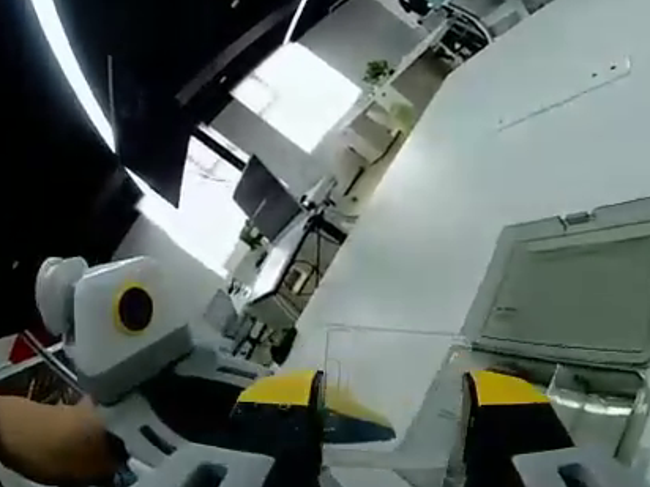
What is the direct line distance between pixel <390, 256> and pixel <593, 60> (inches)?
19
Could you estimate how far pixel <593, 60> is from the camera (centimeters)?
32
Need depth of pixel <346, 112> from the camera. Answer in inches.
188
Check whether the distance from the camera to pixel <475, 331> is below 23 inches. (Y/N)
Y
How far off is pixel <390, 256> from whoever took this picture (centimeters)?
58
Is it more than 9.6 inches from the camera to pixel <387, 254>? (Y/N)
Y
